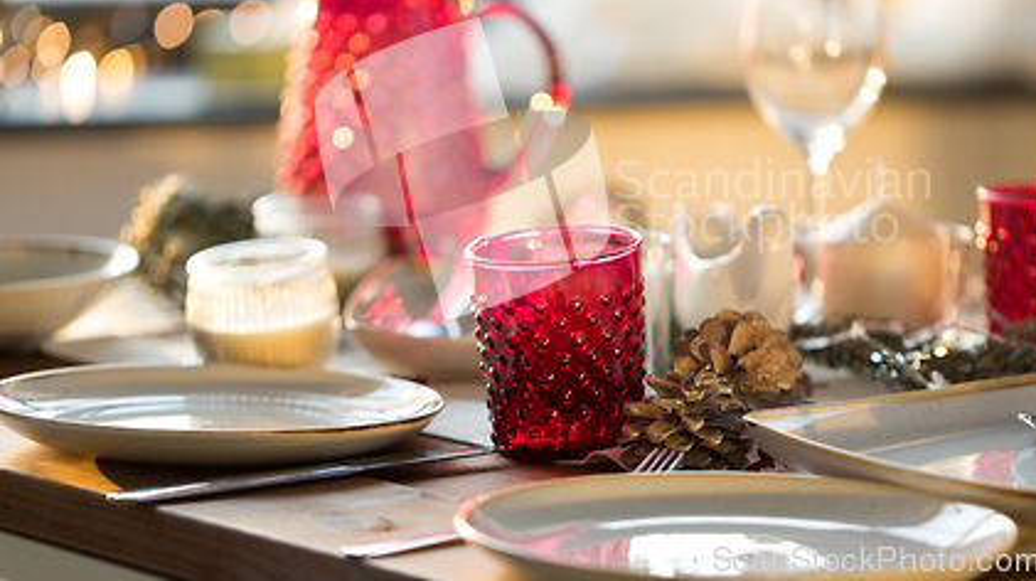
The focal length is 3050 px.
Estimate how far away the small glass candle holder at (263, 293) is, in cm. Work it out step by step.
Opposite edges: (185, 301), (339, 301)
True size ~ 7.9 cm
Apparent size = 339 - 185 = 154 px
Distance = focal length * true size / apparent size = 3050 * 7.9 / 154 = 156.5 cm
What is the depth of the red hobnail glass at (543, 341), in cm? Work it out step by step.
Opposite edges: (556, 226), (556, 459)
True size ~ 10.8 cm
Apparent size = 459 - 226 = 233 px
Distance = focal length * true size / apparent size = 3050 * 10.8 / 233 = 141.4 cm
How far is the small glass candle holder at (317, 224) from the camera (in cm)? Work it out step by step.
Opposite edges: (261, 196), (364, 276)
True size ~ 7.4 cm
Apparent size = sqrt((364 - 261)**2 + (276 - 196)**2) = 130 px
Distance = focal length * true size / apparent size = 3050 * 7.4 / 130 = 173.6 cm
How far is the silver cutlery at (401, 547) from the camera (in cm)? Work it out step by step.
Opposite edges: (341, 554), (461, 537)
True size ~ 5.1 cm
Apparent size = sqrt((461 - 341)**2 + (554 - 537)**2) = 121 px
Distance = focal length * true size / apparent size = 3050 * 5.1 / 121 = 128.6 cm
